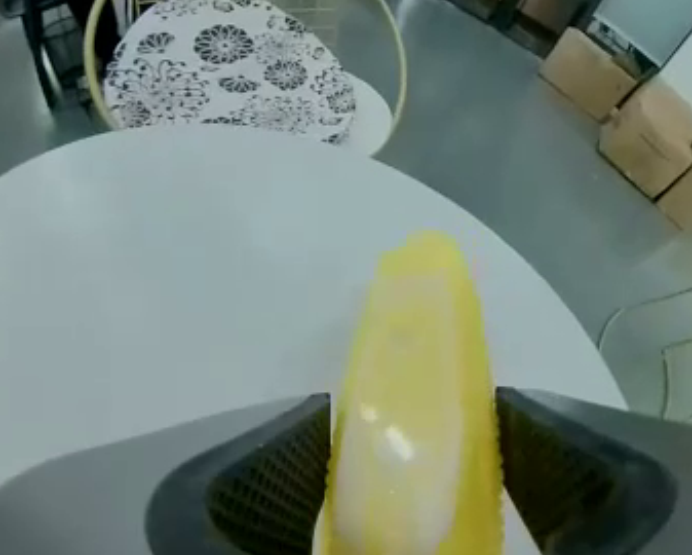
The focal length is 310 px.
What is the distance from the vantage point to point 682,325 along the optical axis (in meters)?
1.118

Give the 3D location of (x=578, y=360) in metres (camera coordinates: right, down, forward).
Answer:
(0.139, 0.055, 0.156)

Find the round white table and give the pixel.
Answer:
(60, 276)

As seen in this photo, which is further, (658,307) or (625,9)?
(625,9)

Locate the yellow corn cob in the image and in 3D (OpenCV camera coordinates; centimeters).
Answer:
(407, 461), at (1.6, 5.3, 8.1)

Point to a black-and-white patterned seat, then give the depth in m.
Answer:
(231, 60), 0.463 m

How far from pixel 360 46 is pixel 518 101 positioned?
3.922 ft

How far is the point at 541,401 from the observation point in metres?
0.074

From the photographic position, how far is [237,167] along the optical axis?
0.189m

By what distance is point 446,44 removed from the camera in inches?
80.01

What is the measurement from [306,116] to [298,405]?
0.499 m

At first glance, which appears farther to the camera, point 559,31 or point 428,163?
point 559,31

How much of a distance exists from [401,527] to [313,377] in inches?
3.07

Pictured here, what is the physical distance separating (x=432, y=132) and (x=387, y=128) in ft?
3.657

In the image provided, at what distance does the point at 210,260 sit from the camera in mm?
162

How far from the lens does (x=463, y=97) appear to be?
1670 millimetres

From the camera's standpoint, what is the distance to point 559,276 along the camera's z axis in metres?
1.166

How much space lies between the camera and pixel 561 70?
6.439ft

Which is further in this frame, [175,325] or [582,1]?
[582,1]

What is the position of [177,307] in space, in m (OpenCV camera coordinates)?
(-0.082, 0.015, 0.148)
